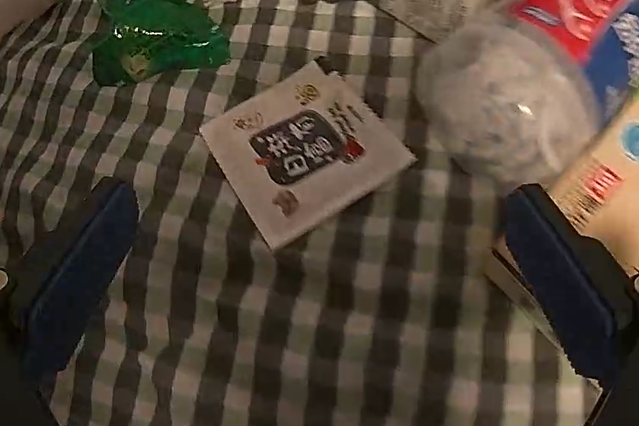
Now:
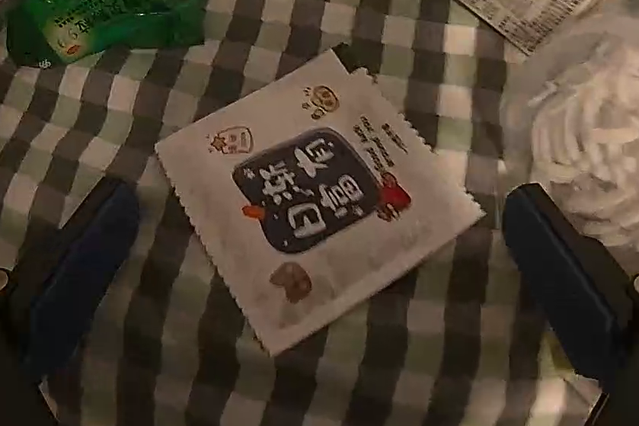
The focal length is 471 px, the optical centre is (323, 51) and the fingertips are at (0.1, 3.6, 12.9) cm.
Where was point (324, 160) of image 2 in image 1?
[308, 129]
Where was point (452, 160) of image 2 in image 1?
[395, 125]
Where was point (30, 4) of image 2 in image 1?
[110, 43]
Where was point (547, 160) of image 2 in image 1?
[454, 122]
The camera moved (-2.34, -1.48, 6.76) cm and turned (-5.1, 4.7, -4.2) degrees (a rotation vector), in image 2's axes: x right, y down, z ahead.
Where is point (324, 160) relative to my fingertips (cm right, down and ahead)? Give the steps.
In image 1: (308, 129)
Lens distortion: small
Without the rotation = (308, 129) rotated by (5.1, -4.7, 4.2) degrees = (265, 84)
Parallax in y = 84 - 160 = -76 px
Pixels from centre = 84 - 51 = 33 px
Depth = (focal length · move down - pixels from centre · move ahead) / parallax = (471 · (-1.48) - 33 · 6.76) / (-76) = (-697.08 - 223.08) / (-76) = -920.16 / (-76) = 12.1 cm
Right of the camera = (x - centre x) · depth / focal length = (324 - 323) · 12.1 / 471 = 0.0 cm
Down from the camera = (y - centre y) · depth / focal length = (160 - 51) · 12.1 / 471 = 2.8 cm
Offset = (right, down, depth) - fingertips = (0.0, 2.8, 12.1) - (0.1, 3.6, 12.9) = (-0.1, -0.8, -0.8) cm
Is that point where the fingertips would close? yes
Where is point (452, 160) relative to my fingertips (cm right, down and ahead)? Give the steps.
In image 1: (395, 125)
Lens distortion: small
Without the rotation = (395, 125) rotated by (5.1, -4.7, 4.2) degrees = (351, 86)
Parallax in x = 351 - 452 = -101 px
Pixels from centre = 351 - 323 = 28 px
Depth = (focal length · move right - pixels from centre · move ahead) / parallax = (471 · (-2.34) - 28 · 6.76) / (-101) = (-1102.14 - 189.28) / (-101) = -1291.42 / (-101) = 12.8 cm
Right of the camera ≈ 3.7 cm
Down from the camera ≈ 3.1 cm
Offset = (right, down, depth) - fingertips = (3.7, 3.1, 12.8) - (0.1, 3.6, 12.9) = (3.6, -0.5, -0.1) cm
Is that point where the fingertips would close? maybe
